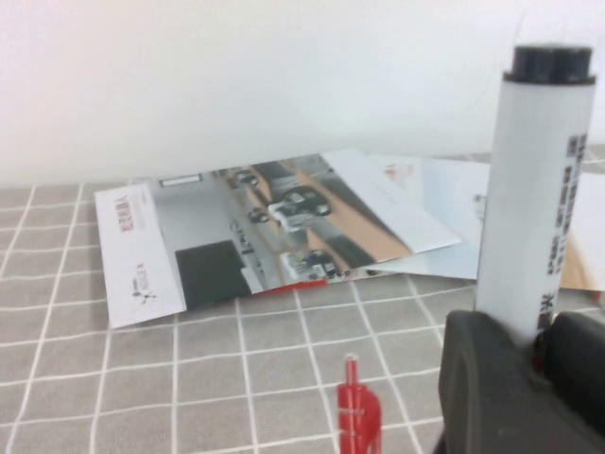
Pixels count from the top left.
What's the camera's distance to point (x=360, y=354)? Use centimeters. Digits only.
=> 40.8
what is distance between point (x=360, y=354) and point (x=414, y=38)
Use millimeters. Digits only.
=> 344
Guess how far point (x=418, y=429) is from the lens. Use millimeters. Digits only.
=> 354
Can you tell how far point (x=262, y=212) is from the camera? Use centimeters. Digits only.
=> 53.3
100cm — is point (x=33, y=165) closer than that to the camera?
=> yes
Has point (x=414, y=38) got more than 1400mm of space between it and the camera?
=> no
